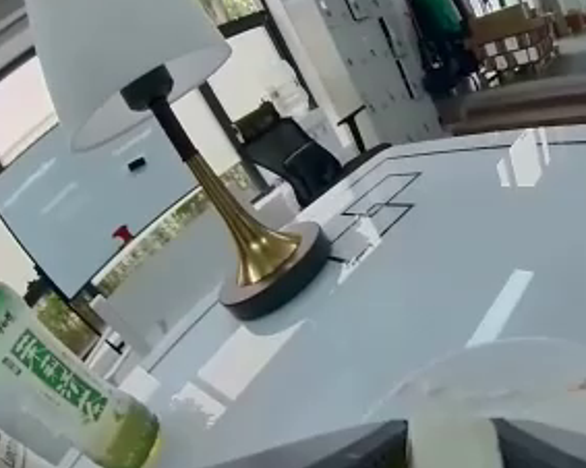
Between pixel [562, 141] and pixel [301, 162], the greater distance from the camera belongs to pixel [301, 162].
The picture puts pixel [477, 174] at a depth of 1.0 feet.
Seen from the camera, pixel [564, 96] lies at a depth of 6.3 feet.
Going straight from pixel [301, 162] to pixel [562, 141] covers 5.4 feet.
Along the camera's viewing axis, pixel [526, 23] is 7.8 feet out.
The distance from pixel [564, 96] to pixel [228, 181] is 10.3 feet.
